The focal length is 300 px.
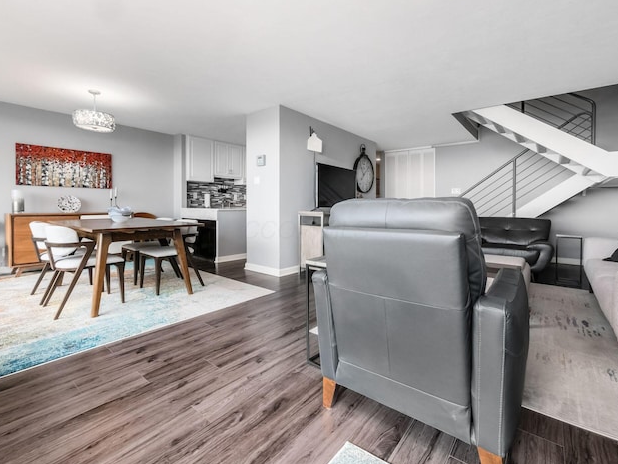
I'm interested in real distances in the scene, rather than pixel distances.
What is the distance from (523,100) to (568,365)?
352cm

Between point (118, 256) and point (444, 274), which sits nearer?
point (444, 274)

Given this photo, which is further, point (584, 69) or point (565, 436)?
point (584, 69)

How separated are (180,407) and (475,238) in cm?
147

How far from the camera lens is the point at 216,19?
2.23 m

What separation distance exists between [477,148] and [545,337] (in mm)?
5082

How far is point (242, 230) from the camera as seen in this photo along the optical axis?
17.8ft

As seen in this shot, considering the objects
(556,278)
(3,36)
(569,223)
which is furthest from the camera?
(569,223)

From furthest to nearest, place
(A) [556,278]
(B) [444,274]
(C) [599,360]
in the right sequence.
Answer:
(A) [556,278] > (C) [599,360] > (B) [444,274]

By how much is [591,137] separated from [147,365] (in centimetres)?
614

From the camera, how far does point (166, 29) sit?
234cm

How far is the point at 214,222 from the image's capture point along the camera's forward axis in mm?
5092

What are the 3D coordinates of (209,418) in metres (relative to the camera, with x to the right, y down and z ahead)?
(-0.45, 0.83, 1.35)

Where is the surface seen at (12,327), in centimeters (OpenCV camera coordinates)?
(-228, 73, 230)

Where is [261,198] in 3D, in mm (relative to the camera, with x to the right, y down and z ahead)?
(-698, -486, 4358)

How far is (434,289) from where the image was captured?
1.01m

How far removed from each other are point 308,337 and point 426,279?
1.01 metres

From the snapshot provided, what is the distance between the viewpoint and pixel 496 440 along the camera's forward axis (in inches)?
38.7

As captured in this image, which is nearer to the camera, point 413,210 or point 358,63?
point 413,210

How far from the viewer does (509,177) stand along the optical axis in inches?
231

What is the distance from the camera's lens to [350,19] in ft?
7.41

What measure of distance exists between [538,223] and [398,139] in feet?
9.68

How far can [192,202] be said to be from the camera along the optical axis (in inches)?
242
